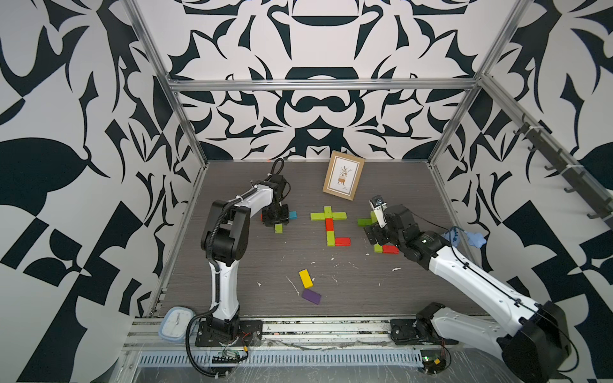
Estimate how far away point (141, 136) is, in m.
0.820
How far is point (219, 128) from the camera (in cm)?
111.9
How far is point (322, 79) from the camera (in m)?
0.943
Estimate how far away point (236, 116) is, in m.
1.074
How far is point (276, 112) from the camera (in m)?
1.065
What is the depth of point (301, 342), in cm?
74.5
